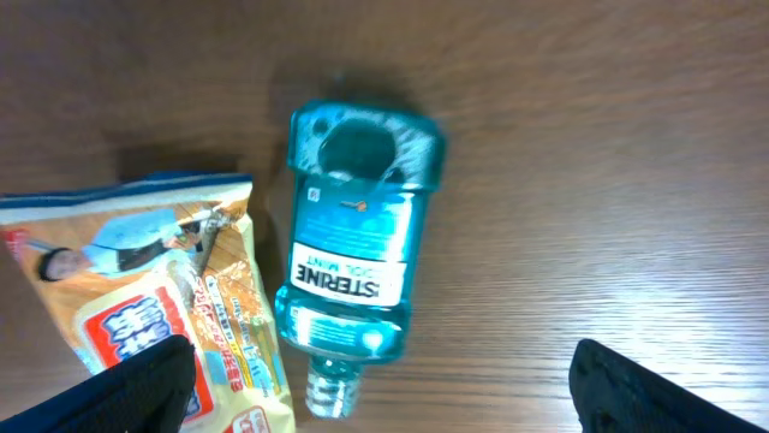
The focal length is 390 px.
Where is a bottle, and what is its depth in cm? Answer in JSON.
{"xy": [367, 150], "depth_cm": 17.3}
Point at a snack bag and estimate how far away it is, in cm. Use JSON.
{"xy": [132, 251], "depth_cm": 19.0}
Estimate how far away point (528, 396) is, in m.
0.237
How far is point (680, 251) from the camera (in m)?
0.202
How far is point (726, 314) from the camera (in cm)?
20.8
